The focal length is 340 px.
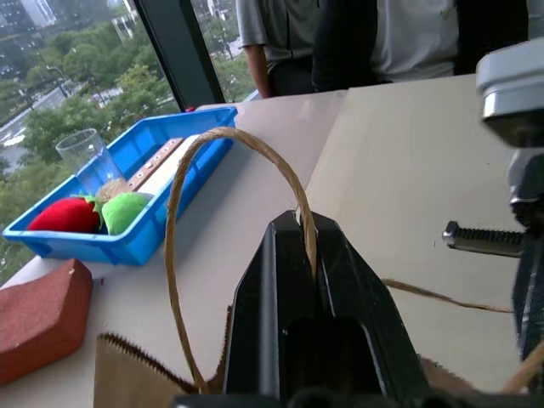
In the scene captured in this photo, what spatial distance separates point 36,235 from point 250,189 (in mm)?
284

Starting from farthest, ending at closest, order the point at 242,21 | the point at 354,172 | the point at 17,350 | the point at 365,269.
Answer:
the point at 242,21
the point at 354,172
the point at 17,350
the point at 365,269

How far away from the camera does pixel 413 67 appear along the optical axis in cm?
83.3

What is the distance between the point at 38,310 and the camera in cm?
34.5

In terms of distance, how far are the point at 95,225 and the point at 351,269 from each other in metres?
0.489

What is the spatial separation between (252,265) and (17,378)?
39.5 centimetres

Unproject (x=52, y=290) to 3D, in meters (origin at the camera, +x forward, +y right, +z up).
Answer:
(0.368, -0.241, -0.093)

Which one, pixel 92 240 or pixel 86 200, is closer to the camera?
pixel 92 240

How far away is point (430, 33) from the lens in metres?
0.788

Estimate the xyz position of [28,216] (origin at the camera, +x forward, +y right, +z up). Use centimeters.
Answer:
(49.1, -35.7, -1.4)

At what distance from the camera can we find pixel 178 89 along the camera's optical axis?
1274mm

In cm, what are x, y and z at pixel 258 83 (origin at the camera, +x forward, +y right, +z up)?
(113.6, -4.0, 41.8)

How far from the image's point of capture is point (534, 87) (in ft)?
0.364

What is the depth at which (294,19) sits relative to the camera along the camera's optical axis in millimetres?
1040

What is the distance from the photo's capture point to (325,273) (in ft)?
0.217

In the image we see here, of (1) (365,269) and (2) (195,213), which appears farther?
(2) (195,213)

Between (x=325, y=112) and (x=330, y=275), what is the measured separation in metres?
0.599

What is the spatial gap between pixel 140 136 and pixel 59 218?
266mm

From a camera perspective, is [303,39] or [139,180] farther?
[303,39]

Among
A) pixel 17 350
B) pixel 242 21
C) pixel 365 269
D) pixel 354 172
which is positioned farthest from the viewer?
pixel 242 21

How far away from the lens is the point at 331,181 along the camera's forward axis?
448mm

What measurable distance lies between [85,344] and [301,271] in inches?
14.54

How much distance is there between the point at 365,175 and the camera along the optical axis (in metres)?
0.438
